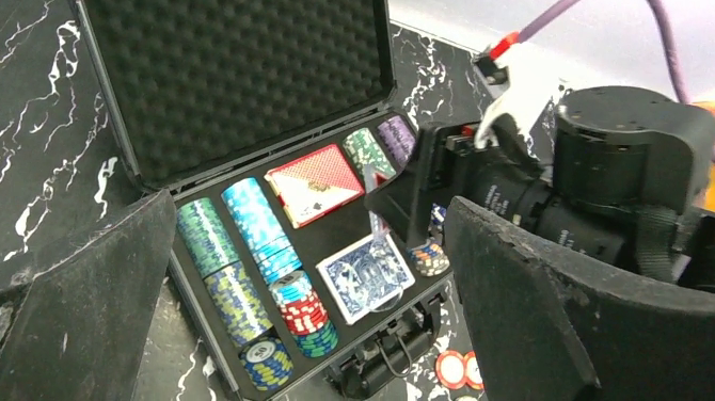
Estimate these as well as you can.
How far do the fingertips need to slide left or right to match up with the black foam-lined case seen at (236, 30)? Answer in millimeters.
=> left: 77 millimeters
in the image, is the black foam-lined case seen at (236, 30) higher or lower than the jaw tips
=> higher
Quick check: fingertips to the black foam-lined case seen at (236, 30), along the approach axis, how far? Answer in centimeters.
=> 31.3 centimeters
